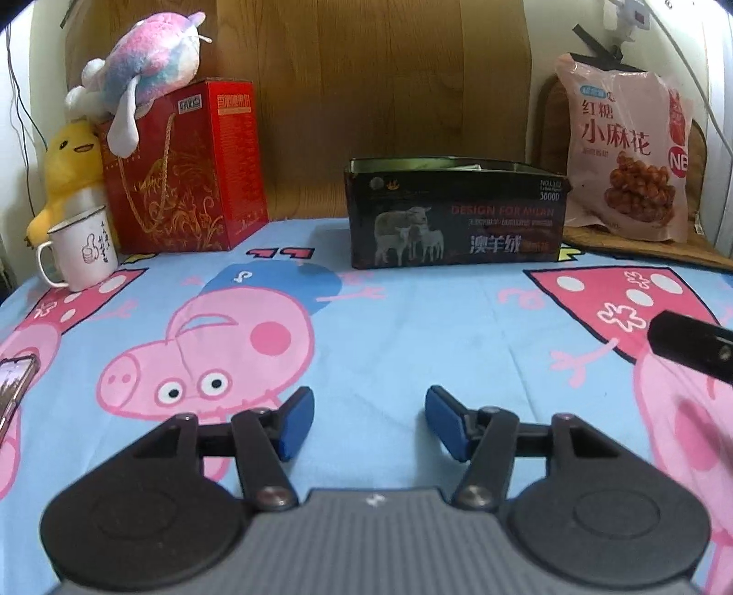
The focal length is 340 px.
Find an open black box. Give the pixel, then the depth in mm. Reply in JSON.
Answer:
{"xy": [455, 214], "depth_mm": 264}

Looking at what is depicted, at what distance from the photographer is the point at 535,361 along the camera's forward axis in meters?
0.179

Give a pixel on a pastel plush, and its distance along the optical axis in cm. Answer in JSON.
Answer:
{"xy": [137, 68], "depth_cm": 22.3}

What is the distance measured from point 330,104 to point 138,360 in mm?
362

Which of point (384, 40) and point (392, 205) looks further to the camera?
point (384, 40)

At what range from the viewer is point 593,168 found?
32.6 centimetres

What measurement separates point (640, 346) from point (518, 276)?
117 mm

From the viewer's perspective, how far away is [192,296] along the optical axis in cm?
26.0

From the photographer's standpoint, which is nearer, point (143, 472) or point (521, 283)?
point (143, 472)

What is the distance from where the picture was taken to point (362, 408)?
0.161 meters

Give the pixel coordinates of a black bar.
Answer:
(691, 347)

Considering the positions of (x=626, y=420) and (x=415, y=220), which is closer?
(x=626, y=420)

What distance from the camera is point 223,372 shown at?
7.25 inches

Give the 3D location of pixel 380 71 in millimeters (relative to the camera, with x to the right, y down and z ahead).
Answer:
(7, -297, 339)

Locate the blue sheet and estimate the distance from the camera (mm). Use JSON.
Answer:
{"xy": [412, 330], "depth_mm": 211}

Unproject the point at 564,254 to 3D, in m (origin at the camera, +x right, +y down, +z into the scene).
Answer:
(0.195, -0.062, 0.308)

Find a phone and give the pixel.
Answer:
(14, 389)

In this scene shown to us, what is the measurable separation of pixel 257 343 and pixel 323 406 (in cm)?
7.0

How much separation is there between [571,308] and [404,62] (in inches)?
13.29

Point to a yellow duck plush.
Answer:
[68, 174]

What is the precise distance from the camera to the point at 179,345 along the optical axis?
8.10 inches

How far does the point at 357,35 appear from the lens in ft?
1.020

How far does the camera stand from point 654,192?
11.61 inches
